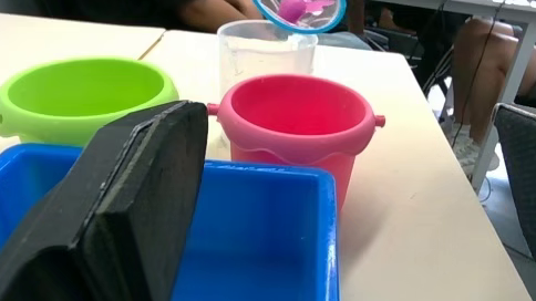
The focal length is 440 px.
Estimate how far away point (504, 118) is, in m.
0.096
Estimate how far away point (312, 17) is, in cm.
37.0
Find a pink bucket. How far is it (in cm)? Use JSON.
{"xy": [285, 120], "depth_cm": 36.5}
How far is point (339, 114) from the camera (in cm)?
35.1
